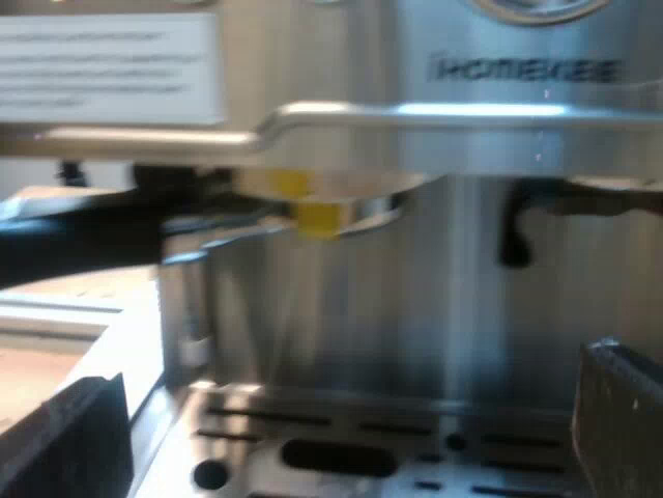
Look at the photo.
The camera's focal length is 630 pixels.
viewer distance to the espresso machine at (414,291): 30.0 centimetres
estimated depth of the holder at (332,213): 19.8 centimetres
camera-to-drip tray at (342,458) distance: 29.6 centimetres
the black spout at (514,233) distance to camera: 21.3 centimetres
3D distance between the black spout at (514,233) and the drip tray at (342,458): 14.3 centimetres
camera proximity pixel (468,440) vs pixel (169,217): pixel (169,217)
